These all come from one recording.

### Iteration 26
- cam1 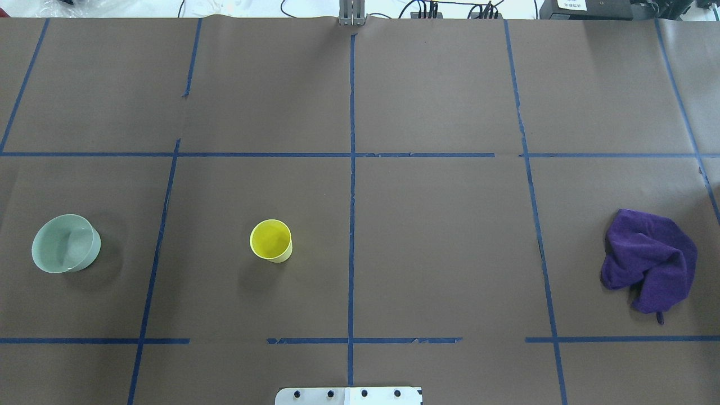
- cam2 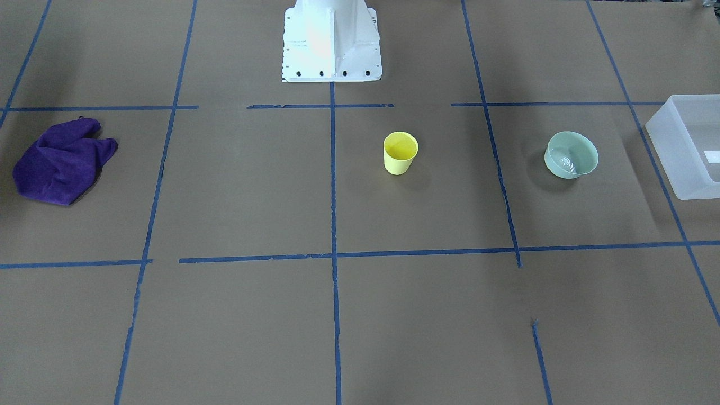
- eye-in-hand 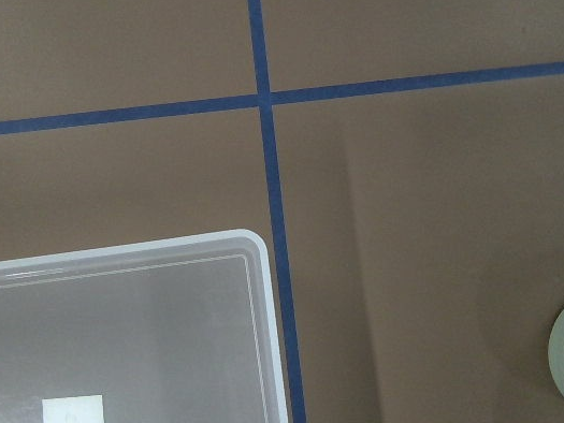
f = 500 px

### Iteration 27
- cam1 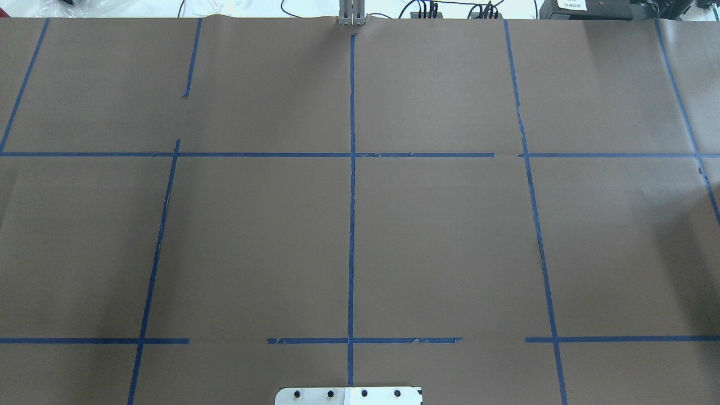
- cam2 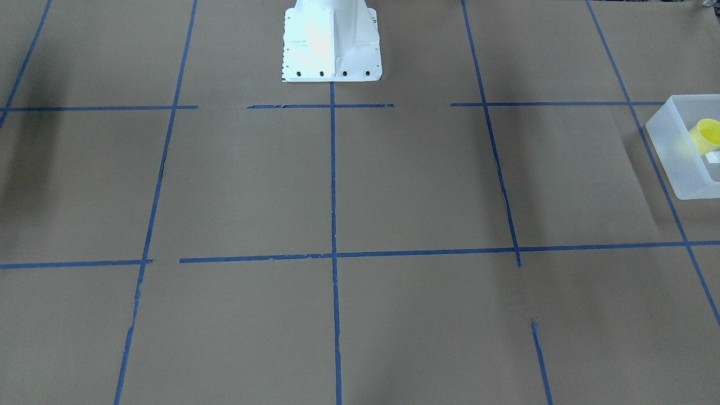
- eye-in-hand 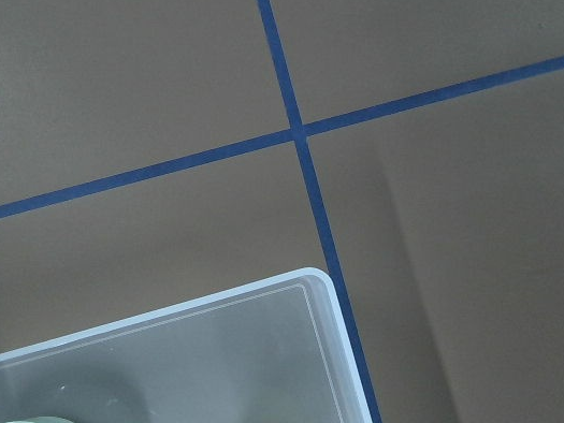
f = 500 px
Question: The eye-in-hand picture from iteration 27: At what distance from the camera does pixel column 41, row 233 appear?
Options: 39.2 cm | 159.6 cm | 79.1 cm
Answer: 39.2 cm

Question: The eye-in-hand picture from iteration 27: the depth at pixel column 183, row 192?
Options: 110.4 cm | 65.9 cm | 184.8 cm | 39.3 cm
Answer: 39.3 cm

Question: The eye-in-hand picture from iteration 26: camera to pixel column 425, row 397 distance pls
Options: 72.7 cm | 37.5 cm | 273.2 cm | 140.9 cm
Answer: 37.5 cm

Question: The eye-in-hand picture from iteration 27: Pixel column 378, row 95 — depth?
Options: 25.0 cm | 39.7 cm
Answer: 39.7 cm

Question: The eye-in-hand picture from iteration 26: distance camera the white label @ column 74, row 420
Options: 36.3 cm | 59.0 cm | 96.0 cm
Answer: 36.3 cm

